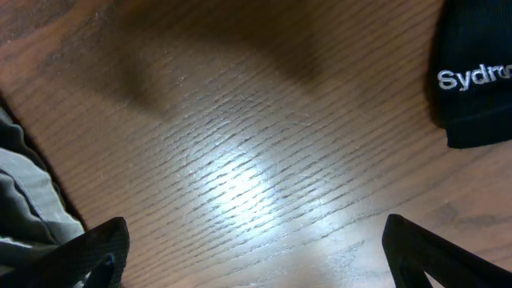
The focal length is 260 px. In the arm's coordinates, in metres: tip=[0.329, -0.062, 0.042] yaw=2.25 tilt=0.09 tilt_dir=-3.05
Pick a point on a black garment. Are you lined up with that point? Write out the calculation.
Black garment: at (472, 60)
Spot straight below the gripper: (249, 172)
Error right in the picture ≈ 0.102 m
Error up in the picture ≈ 0.061 m
Picture right, in the arm's axes = (cos(yaw), sin(yaw)) = (cos(2.25), sin(2.25)) = (-0.628, 0.778)
Picture up, in the arm's axes = (-sin(yaw), cos(yaw)) = (-0.778, -0.628)
Move = error right × picture right + error up × picture up = 0.102 × (-0.628, 0.778) + 0.061 × (-0.778, -0.628) = (-0.112, 0.041) m
Goal = tip + move = (0.329, -0.062) + (-0.112, 0.041) = (0.217, -0.021) m
Length of the move = √((-0.112)² + 0.041²) = 0.119 m
Lined up (within 0.02 m)? 0.119 ≥ 0.02, so no
